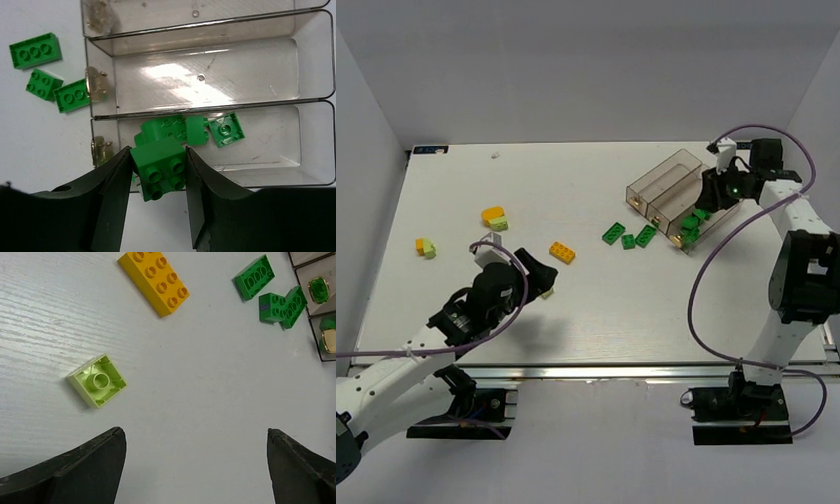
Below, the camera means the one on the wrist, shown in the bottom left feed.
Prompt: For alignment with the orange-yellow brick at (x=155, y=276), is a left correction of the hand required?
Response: Yes

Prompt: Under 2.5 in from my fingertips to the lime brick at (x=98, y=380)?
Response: No

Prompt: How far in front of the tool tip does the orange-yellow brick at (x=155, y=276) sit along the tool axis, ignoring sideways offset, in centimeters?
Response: 17.1 cm

